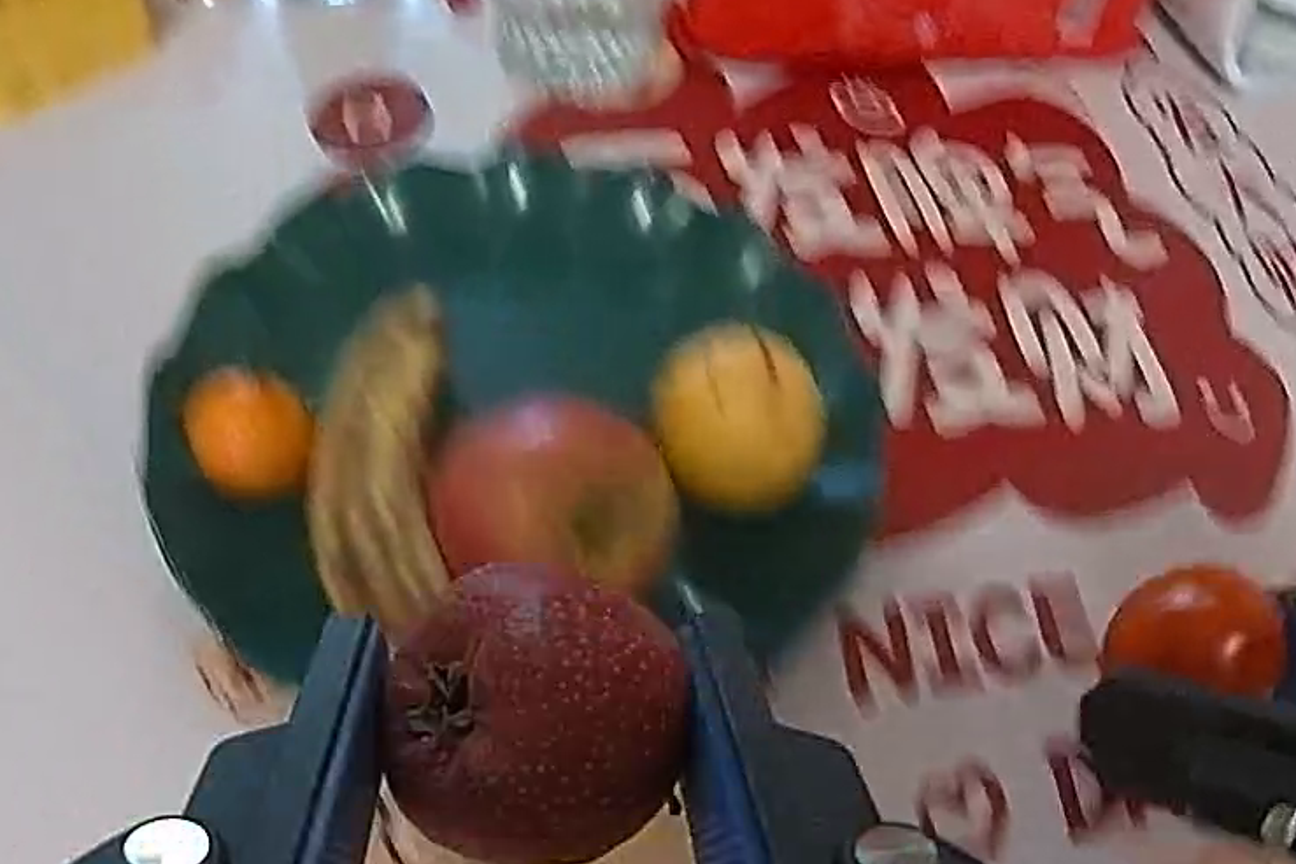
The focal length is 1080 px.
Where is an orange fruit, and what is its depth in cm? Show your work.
Pixel: (251, 433)
Opposite edges: (247, 368), (247, 498)
Size in pixels = 498 - 368 = 130 px
True size ≈ 4.0 cm
Distance = focal length * true size / size in pixels = 1080 * 4.0 / 130 = 33.2 cm
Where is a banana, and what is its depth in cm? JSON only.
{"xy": [377, 561], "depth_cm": 29.3}
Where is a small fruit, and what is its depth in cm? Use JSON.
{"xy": [534, 703], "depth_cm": 10.1}
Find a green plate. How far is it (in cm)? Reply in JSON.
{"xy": [572, 276], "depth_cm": 40.5}
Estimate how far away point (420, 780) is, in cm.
10.3
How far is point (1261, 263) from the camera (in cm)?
43.7
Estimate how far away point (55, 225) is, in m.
0.441
